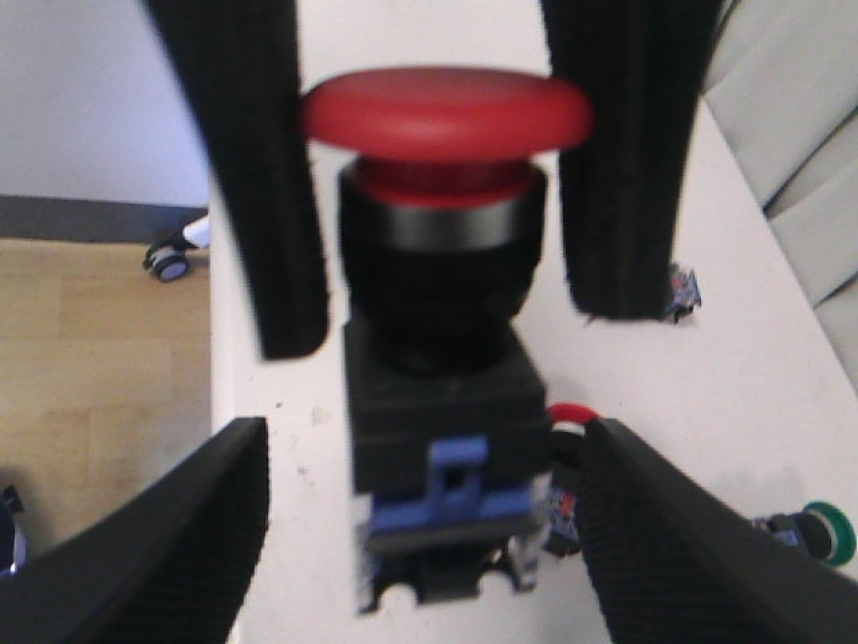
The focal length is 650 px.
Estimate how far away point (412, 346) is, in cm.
11.2
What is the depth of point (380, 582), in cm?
13.3
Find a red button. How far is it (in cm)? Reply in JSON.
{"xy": [436, 114], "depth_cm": 7.8}
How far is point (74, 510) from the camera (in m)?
0.929
